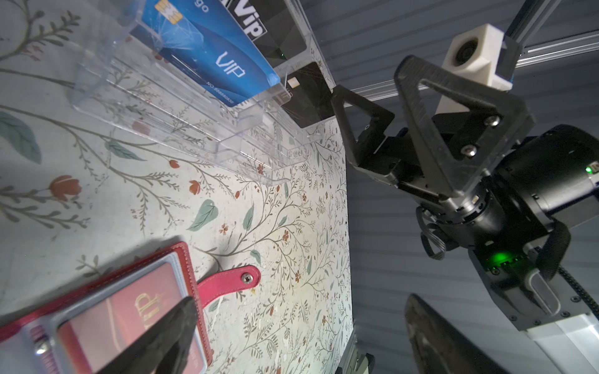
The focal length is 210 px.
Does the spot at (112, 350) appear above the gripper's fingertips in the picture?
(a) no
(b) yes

(a)

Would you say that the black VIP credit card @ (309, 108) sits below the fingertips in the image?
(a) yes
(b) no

(b)

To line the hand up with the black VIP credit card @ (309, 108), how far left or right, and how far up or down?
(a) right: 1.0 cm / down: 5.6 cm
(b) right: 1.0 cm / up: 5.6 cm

(b)

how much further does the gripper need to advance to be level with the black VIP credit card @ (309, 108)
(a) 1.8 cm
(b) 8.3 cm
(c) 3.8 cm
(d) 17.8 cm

(d)

